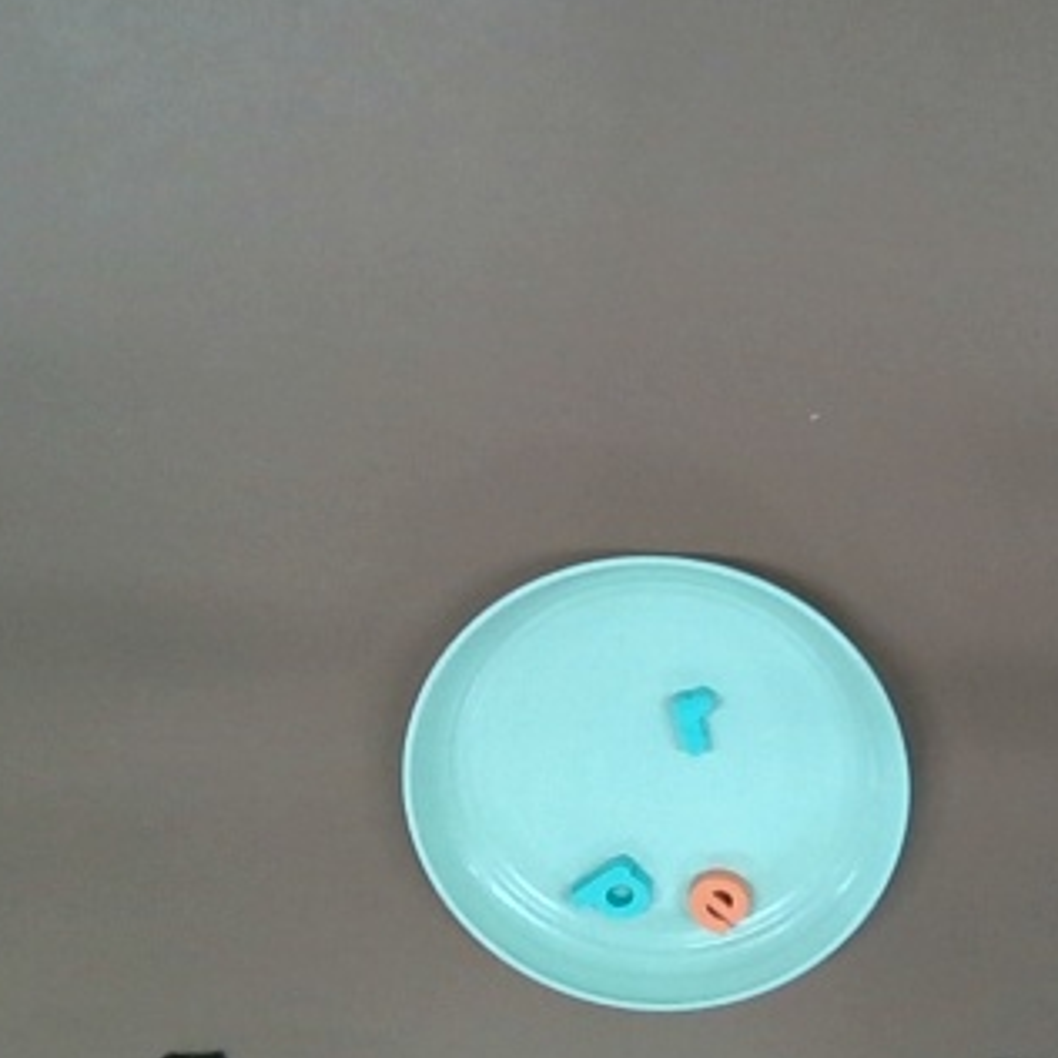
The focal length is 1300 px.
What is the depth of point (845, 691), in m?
0.502
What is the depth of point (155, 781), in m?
0.547
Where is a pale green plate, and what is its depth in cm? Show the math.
Pixel: (523, 758)
Edges: (403, 783), (912, 783)
Size in pixels = 912 - 403 = 509 px
Actual size ≈ 20.0 cm
Distance from the camera = focal length * actual size / size in pixels = 1300 * 20.0 / 509 = 51.1 cm
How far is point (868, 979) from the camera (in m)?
0.560
